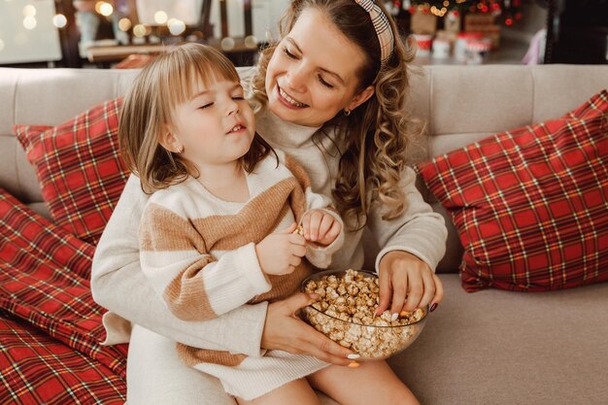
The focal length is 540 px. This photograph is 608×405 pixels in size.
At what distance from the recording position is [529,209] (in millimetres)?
1605

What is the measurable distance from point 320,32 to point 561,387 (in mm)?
1001

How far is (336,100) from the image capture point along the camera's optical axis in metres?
1.25

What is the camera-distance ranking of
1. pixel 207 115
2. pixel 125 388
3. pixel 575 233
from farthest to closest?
1. pixel 575 233
2. pixel 125 388
3. pixel 207 115

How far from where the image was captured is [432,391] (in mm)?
1290

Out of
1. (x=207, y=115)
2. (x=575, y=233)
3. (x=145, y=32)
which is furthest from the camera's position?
(x=145, y=32)

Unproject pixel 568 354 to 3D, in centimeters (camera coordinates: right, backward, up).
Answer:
(68, -140, -39)

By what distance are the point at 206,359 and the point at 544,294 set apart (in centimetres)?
108

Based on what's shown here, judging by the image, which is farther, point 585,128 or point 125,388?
point 585,128

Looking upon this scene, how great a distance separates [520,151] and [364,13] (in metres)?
0.75

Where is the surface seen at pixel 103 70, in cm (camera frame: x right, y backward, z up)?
(-68, -185, 45)

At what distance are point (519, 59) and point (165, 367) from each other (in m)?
5.25

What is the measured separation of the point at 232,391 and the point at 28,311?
26.4 inches

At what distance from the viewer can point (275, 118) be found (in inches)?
52.5

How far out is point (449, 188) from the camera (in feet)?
5.62

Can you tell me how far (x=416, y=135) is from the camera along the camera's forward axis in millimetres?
1486

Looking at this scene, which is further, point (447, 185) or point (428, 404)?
point (447, 185)

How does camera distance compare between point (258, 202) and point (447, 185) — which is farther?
point (447, 185)

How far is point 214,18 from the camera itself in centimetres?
463

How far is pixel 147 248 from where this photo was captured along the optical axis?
1067 millimetres

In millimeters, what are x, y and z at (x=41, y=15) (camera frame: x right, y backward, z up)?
(-1982, -4105, 1414)

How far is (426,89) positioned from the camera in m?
1.79

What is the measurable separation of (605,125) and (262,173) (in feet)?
3.70
